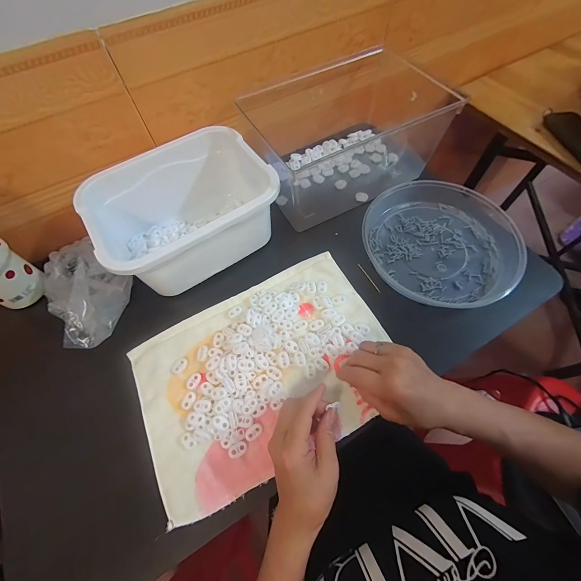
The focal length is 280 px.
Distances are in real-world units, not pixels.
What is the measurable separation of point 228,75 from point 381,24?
0.294 metres

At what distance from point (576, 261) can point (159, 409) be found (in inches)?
70.39

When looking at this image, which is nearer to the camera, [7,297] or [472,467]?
[7,297]

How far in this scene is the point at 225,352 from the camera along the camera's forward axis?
1.273 ft

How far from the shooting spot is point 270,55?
0.440 m

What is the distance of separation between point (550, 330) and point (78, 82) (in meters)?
1.551

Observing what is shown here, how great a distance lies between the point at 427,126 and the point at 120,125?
1.642 ft

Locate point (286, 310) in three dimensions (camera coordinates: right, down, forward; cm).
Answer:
(-0.6, 2.9, 40.9)

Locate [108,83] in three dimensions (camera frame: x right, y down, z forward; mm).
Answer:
(-236, -268, 363)

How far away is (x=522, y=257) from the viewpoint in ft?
1.368

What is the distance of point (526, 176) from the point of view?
127.8cm

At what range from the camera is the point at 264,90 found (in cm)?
46.2

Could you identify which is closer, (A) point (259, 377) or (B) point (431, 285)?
(A) point (259, 377)

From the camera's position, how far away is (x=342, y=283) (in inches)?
17.07

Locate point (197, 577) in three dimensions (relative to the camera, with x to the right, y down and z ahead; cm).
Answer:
(-19.5, 59.8, 58.5)

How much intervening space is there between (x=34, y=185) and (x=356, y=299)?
1.633ft

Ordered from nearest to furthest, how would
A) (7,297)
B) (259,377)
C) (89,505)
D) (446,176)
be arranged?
(259,377) < (7,297) < (89,505) < (446,176)

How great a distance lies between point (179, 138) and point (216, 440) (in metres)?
0.440

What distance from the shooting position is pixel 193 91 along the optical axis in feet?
1.393

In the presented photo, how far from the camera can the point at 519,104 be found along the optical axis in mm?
657

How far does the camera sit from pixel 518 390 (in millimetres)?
650

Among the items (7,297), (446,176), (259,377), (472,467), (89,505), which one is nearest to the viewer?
(259,377)
